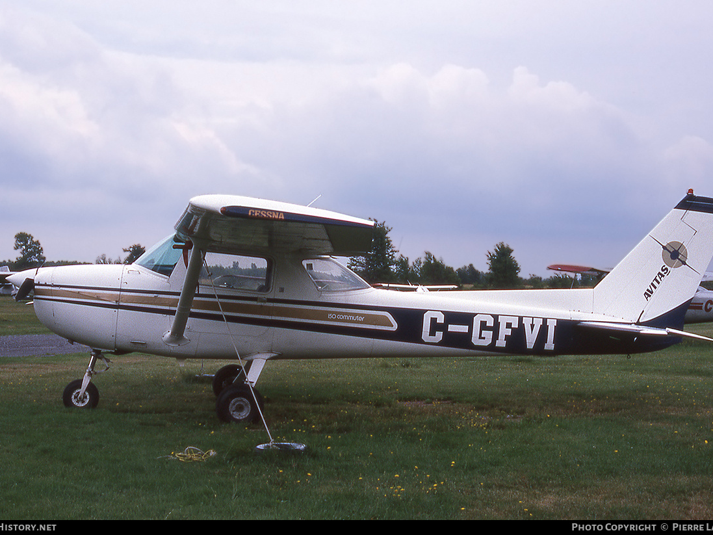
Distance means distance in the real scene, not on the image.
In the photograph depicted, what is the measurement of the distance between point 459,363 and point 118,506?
10.5m

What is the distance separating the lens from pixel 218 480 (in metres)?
4.93

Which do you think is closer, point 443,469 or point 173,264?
point 443,469

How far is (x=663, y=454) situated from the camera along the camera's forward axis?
5766 mm

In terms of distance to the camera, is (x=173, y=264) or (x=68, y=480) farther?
(x=173, y=264)

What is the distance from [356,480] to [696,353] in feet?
44.3

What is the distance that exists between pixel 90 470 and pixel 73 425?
185cm

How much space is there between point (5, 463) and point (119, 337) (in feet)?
8.03

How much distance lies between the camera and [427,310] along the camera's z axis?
801 cm

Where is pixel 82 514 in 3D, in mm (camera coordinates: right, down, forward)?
(-2025, 1829, 4144)

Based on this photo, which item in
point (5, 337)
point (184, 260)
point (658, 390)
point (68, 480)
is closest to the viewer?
point (68, 480)

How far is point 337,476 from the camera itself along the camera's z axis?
202 inches

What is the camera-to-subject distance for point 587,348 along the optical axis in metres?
8.23

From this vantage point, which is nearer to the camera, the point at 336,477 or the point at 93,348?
the point at 336,477

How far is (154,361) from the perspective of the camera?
13.8 m

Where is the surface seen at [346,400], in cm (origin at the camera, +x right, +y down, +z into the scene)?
(-16, 213, 886)

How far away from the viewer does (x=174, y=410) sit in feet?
26.0

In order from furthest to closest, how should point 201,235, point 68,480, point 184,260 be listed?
point 184,260 > point 201,235 > point 68,480

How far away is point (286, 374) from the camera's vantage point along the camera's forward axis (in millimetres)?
11761

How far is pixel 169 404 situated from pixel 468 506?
529cm

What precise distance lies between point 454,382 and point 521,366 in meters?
3.43

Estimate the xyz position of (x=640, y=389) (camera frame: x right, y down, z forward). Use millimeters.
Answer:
(4921, 2117, 9535)

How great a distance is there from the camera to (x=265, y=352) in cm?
779
